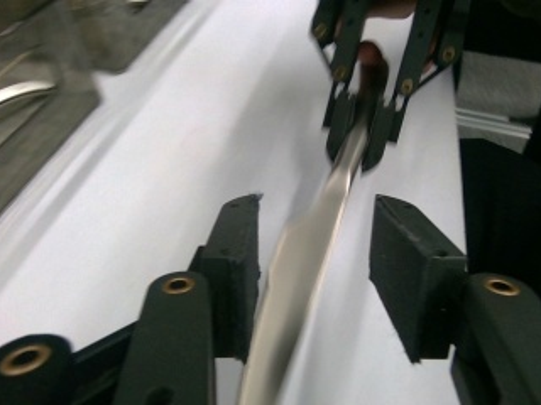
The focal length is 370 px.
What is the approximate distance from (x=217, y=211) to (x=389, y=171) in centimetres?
11.6

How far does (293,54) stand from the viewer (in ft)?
1.061

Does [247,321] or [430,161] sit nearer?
[247,321]

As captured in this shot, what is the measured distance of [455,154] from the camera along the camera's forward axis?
25.1 centimetres

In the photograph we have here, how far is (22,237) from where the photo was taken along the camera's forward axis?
0.209 metres

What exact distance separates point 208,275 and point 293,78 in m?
0.258

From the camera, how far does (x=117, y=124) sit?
0.267 meters

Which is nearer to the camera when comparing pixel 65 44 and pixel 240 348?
pixel 240 348

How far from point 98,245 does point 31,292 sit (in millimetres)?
38

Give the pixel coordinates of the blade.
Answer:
[303, 253]

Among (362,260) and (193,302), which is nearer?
(193,302)

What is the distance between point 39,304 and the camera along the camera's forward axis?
0.186 m

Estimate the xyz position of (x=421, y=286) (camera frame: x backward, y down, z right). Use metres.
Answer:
(-0.072, 0.017, 0.030)

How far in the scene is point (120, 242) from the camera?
208 mm

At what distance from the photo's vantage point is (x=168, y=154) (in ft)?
0.817

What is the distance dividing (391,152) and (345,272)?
10.1 cm

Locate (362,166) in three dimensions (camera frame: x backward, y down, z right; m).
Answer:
(-0.203, -0.020, 0.051)

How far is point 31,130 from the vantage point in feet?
0.733
